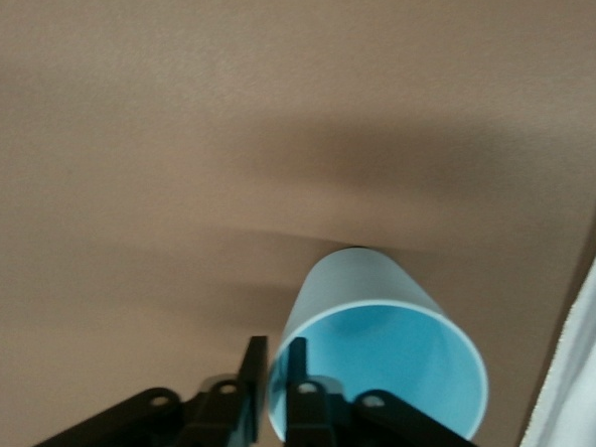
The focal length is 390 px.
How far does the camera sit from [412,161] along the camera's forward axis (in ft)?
0.631

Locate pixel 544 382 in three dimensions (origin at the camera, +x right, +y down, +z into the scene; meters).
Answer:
(0.143, 0.092, 0.222)

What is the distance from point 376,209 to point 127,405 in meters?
0.139

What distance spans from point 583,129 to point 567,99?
0.017m

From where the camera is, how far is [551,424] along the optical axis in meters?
0.227

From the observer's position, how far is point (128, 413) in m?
0.105

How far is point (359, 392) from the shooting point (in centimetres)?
18.7

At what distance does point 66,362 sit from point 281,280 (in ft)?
0.456

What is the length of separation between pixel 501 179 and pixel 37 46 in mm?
233

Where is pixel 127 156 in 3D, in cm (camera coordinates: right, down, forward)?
(-8.6, -3.4, 19.7)

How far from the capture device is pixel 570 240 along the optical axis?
199 mm

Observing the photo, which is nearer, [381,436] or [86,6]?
[381,436]

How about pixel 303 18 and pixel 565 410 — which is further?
pixel 565 410

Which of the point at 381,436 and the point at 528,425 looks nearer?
the point at 381,436

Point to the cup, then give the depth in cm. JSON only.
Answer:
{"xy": [379, 329], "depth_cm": 21.5}

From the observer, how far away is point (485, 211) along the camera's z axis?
0.197 metres

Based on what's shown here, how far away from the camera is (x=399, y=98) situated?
0.185 metres

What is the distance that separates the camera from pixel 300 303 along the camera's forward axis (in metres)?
0.165
